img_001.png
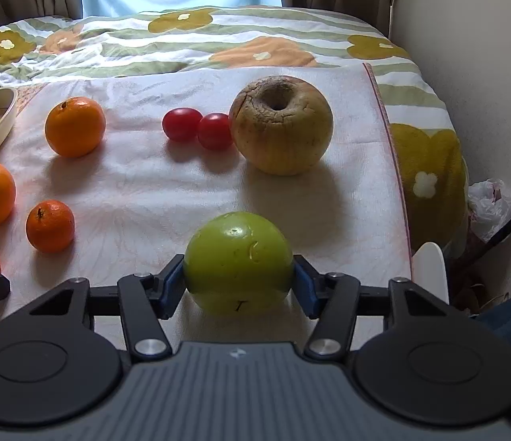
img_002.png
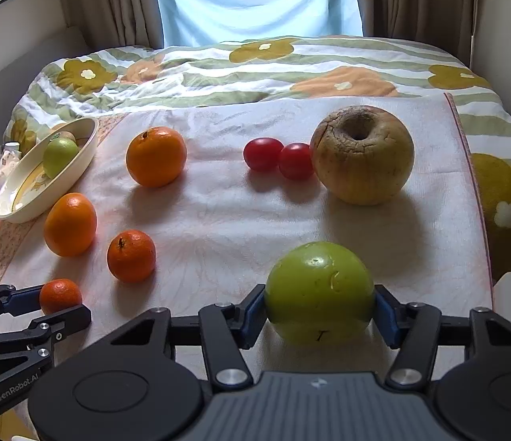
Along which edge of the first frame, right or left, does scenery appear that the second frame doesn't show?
right
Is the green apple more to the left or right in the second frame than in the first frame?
right
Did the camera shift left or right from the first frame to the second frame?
left
